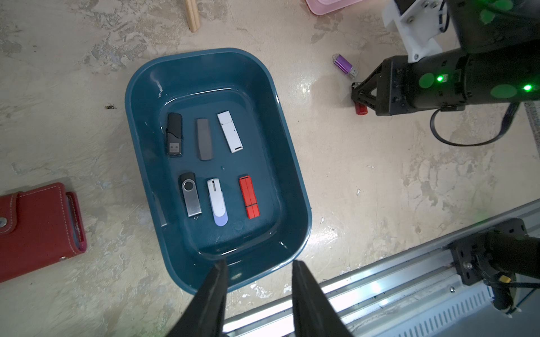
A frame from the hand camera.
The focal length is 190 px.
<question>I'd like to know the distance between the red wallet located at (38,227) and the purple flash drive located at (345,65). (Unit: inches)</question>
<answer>18 in.</answer>
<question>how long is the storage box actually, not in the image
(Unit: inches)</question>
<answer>10 in.</answer>
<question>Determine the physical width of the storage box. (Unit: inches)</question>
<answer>6 in.</answer>
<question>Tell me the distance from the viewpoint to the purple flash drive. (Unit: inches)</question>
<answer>13 in.</answer>
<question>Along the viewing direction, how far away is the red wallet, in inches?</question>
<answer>8 in.</answer>
